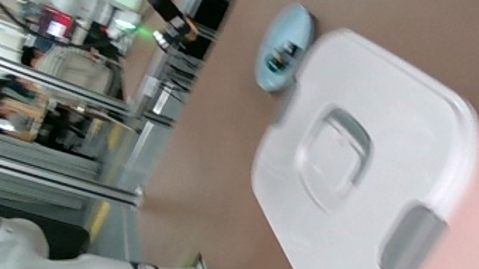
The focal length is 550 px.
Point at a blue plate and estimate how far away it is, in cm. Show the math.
Pixel: (289, 37)
Opposite edges: (264, 89), (302, 8)
Span in the image = sqrt((302 - 264)^2 + (89 - 8)^2) = 89 px
Real span: about 18.1 cm
Distance from the camera = focal length * real span / span in the image = 550 * 18.1 / 89 = 111.9 cm
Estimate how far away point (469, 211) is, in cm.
44.9
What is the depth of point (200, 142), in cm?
138.1
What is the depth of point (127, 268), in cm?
102.4
